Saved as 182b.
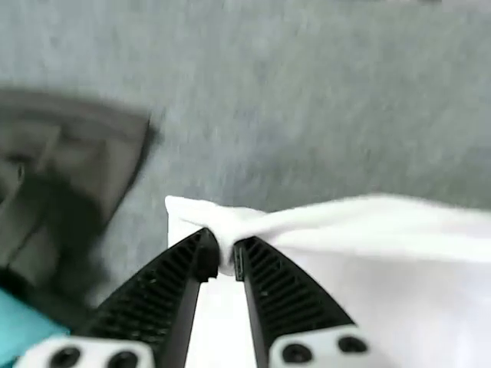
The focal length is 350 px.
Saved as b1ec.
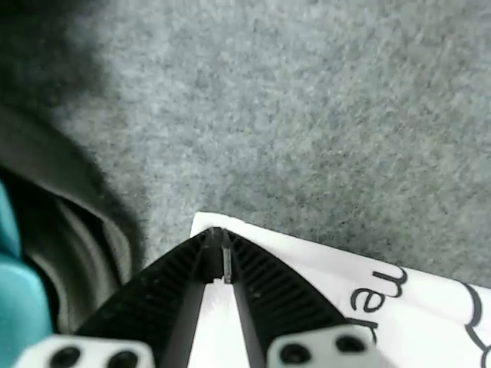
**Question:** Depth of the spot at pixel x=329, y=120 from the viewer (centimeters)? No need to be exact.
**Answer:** Around 11 centimeters.

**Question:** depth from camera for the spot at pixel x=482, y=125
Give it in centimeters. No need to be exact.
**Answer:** Around 11 centimeters.

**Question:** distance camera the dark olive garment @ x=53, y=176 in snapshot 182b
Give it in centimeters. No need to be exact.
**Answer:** Around 22 centimeters.

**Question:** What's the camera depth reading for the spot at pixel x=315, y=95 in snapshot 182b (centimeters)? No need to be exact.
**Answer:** Around 24 centimeters.

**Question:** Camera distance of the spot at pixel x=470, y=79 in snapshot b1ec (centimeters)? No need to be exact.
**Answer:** Around 11 centimeters.

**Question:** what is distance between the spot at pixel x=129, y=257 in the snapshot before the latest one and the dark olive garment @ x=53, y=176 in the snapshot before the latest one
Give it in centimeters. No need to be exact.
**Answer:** Around 7 centimeters.

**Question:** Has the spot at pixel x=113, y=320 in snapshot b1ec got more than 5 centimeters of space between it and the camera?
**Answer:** Yes.

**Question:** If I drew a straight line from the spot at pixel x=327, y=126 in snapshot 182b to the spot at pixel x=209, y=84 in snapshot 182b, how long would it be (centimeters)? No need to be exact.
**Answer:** Around 8 centimeters.

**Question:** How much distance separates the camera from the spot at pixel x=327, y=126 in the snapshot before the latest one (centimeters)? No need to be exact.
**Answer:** Around 23 centimeters.

